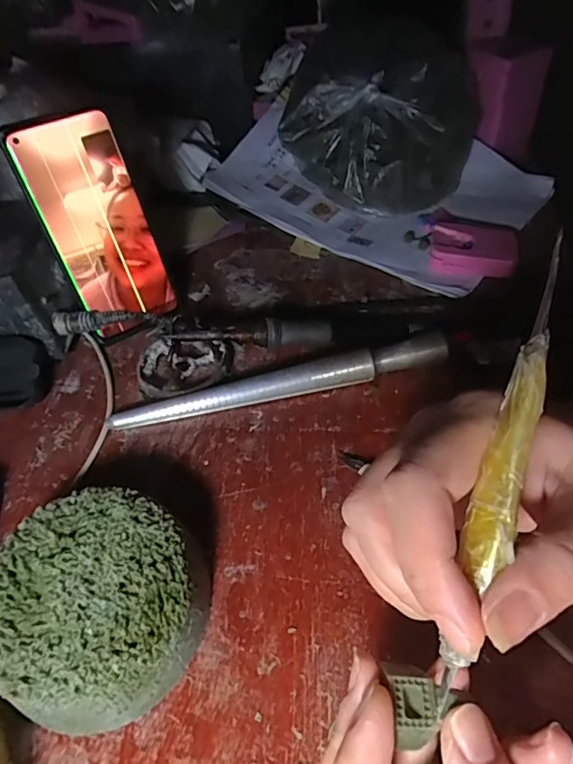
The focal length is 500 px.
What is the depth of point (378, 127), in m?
0.44
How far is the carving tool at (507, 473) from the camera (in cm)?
15.1
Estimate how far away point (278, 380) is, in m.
0.35
